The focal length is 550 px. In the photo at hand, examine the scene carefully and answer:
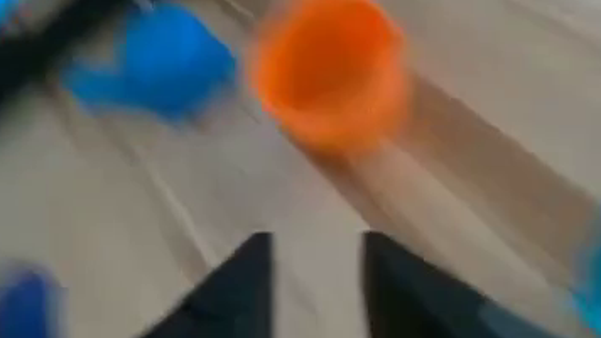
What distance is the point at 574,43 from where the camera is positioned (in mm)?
306

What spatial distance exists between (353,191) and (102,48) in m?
0.293

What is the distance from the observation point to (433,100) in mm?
324

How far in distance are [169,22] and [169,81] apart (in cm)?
4.4

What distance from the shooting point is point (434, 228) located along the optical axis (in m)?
0.288

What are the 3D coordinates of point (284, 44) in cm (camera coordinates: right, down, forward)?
(-1.0, -7.2, 31.9)

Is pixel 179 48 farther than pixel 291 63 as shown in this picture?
Yes

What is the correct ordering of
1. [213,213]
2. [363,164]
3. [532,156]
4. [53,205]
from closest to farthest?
[532,156], [363,164], [213,213], [53,205]

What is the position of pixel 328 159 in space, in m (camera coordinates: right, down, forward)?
(0.016, -0.006, 0.332)

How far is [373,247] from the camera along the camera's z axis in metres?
0.098

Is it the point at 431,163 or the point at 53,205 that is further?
the point at 53,205

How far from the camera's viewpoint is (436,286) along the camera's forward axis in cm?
8.0

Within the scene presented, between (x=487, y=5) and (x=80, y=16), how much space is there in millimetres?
344

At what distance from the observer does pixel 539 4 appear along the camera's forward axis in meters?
0.326

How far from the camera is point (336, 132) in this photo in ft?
0.981

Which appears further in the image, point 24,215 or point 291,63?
point 24,215

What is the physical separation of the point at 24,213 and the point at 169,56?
0.176 metres

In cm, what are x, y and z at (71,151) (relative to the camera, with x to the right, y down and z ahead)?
(-18.5, -1.4, 43.2)

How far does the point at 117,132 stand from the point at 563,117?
0.308 meters

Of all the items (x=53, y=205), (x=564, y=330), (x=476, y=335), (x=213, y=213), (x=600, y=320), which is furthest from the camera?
(x=53, y=205)

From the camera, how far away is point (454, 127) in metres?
0.310

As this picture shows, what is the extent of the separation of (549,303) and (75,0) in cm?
46.1

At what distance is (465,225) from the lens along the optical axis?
0.282 metres
